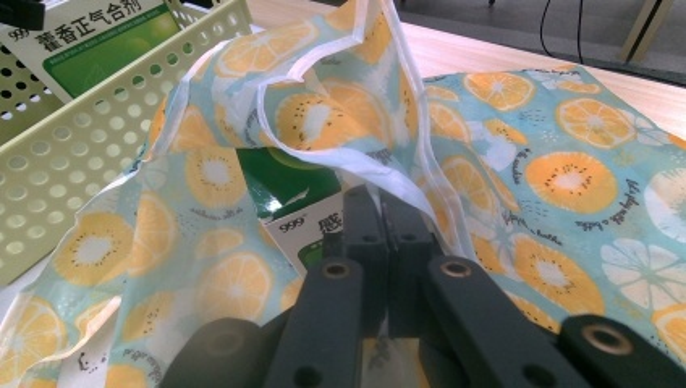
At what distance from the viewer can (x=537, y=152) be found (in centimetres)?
22.3

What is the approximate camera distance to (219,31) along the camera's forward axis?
10.74 inches

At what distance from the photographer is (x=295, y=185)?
13.1cm

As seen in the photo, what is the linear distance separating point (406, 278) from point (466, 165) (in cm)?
15.7

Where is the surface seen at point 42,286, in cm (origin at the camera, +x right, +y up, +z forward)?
(-18.0, -5.6, 21.0)

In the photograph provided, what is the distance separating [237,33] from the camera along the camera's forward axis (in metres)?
0.283

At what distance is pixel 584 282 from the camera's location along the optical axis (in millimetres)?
174

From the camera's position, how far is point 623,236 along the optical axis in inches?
7.19

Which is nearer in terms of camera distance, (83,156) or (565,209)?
(565,209)

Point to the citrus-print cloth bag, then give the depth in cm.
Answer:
(558, 177), 21.0 cm

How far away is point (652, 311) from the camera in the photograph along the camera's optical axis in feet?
0.526

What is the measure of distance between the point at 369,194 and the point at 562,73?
0.863ft

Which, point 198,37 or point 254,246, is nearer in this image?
point 254,246

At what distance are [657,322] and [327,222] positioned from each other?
0.156 meters

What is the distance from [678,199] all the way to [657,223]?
0.021m

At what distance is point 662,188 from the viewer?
0.631 feet

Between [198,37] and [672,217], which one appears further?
[198,37]

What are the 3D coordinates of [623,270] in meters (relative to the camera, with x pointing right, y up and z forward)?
(0.140, -0.038, 0.173)
